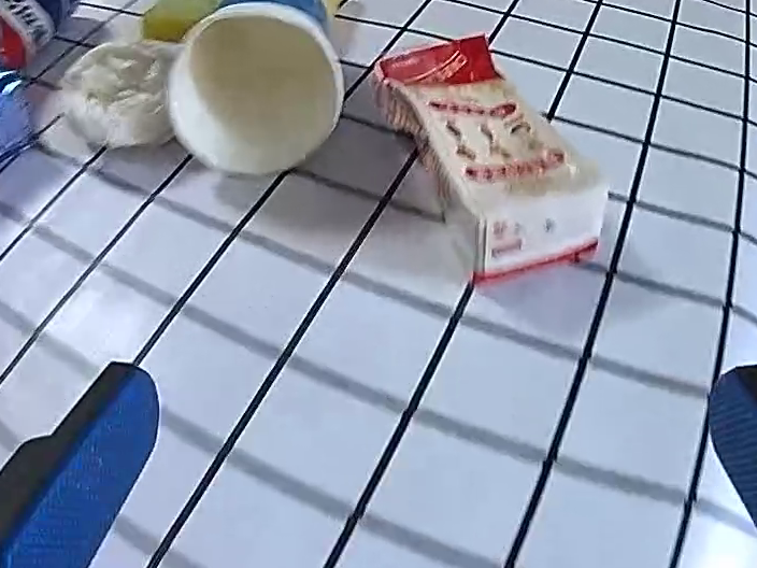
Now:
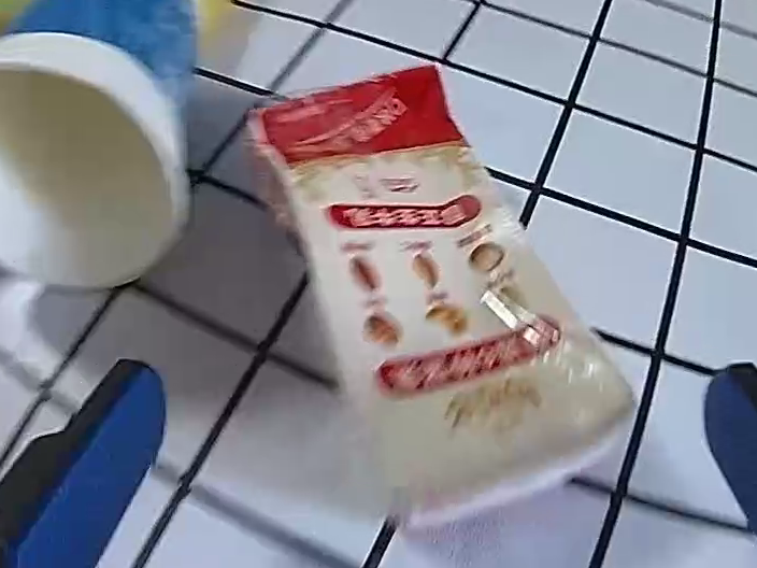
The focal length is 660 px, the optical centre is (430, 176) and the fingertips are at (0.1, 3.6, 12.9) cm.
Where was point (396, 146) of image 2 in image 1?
[462, 82]
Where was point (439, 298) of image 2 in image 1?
[495, 146]
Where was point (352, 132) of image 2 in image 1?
[436, 74]
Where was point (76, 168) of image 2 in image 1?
[272, 88]
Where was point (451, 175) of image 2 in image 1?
[496, 94]
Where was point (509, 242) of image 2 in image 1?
[535, 122]
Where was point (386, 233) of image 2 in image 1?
[462, 116]
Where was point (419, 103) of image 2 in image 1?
[475, 57]
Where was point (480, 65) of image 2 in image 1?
[508, 50]
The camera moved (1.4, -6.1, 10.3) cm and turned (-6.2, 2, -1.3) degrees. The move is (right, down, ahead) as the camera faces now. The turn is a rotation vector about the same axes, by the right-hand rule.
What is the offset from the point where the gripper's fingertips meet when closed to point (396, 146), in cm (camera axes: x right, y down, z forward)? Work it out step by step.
Same point in image 1: (462, 82)
Lens distortion: small
Without the rotation = (462, 82) rotated by (6.2, -2, 1.3) degrees = (442, 8)
Parallax in y = 8 - 146 = -138 px
Pixels from centre = 8 - 176 = -168 px
Depth = (focal length * move down - pixels from centre * move ahead) / parallax = (660 * (-6.1) - (-168) * 10.3) / (-138) = (-4026 - (-1730.4)) / (-138) = -2295.6 / (-138) = 16.6 cm
Right of the camera = (x - centre x) * depth / focal length = (396 - 430) * 16.6 / 660 = -0.9 cm
Down from the camera = (y - centre y) * depth / focal length = (146 - 176) * 16.6 / 660 = -0.8 cm
From the fingertips = (right, down, depth) - fingertips = (-0.9, -0.8, 16.6) - (0.1, 3.6, 12.9) = (-1.0, -4.4, 3.7) cm
Between the fingers? no
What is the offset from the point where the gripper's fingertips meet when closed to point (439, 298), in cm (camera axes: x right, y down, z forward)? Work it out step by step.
Same point in image 1: (495, 146)
Lens distortion: small
Without the rotation = (495, 146) rotated by (6.2, -2, 1.3) degrees = (474, 75)
Parallax in y = 75 - 298 = -223 px
Pixels from centre = 75 - 176 = -101 px
Depth = (focal length * move down - pixels from centre * move ahead) / parallax = (660 * (-6.1) - (-101) * 10.3) / (-223) = (-4026 - (-1040.3)) / (-223) = -2985.7 / (-223) = 13.4 cm
Right of the camera = (x - centre x) * depth / focal length = (439 - 430) * 13.4 / 660 = 0.2 cm
Down from the camera = (y - centre y) * depth / focal length = (298 - 176) * 13.4 / 660 = 2.5 cm
From the fingertips = (right, down, depth) - fingertips = (0.2, 2.5, 13.4) - (0.1, 3.6, 12.9) = (0.1, -1.1, 0.5) cm
Between the fingers? maybe
